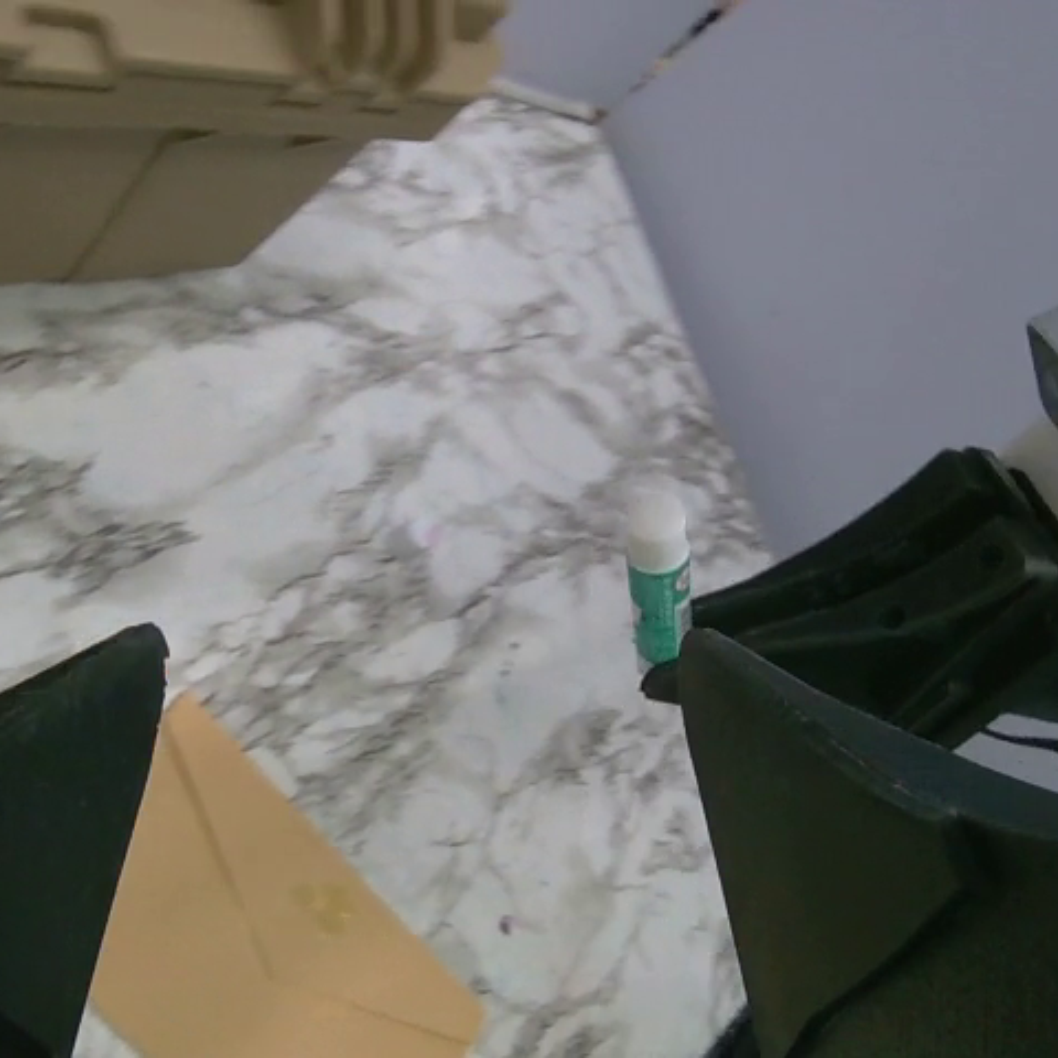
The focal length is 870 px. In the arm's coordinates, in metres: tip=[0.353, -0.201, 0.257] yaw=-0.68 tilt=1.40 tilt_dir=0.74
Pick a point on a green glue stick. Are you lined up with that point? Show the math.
Green glue stick: at (660, 552)
Spot straight below the gripper: (4, 818)
Gap right in the picture: about 0.119 m
Gap up in the picture: about 0.067 m
Picture right, in the arm's axes = (cos(yaw), sin(yaw)) = (cos(-0.68), sin(-0.68)) = (0.778, -0.629)
Picture up, in the arm's axes = (-sin(yaw), cos(yaw)) = (0.629, 0.778)
Move = gap right * picture right + gap up * picture up = 0.119 * (0.778, -0.629) + 0.067 * (0.629, 0.778) = (0.135, -0.023) m
Goal = tip + move = (0.353, -0.201) + (0.135, -0.023) = (0.488, -0.224) m
Length of the move = sqrt(0.135^2 + (-0.023)^2) = 0.137 m
Lined up (within 0.02 m)? 0.137 >= 0.02, so no
